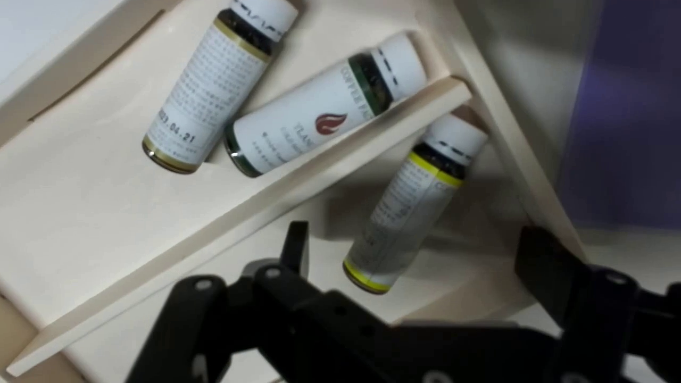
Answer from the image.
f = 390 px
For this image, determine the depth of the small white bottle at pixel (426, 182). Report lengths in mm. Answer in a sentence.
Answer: The range from the camera to the small white bottle at pixel (426, 182) is 144mm.
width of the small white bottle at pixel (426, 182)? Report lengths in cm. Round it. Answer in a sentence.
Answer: The width across the small white bottle at pixel (426, 182) works out to 2cm.
